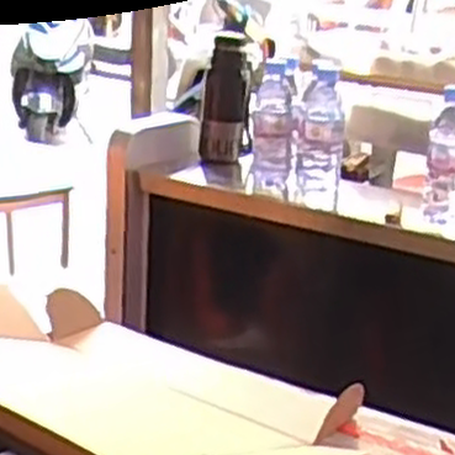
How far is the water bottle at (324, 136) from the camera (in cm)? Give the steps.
Endpoints: (324, 61), (317, 208)
Real size ≈ 22.0 cm
Size in pixels = √((324 - 317)² + (208 - 61)²) = 147 px
Focal length ≈ 920 px
Depth = focal length · real size / size in pixels = 920 · 22.0 / 147 = 137.7 cm
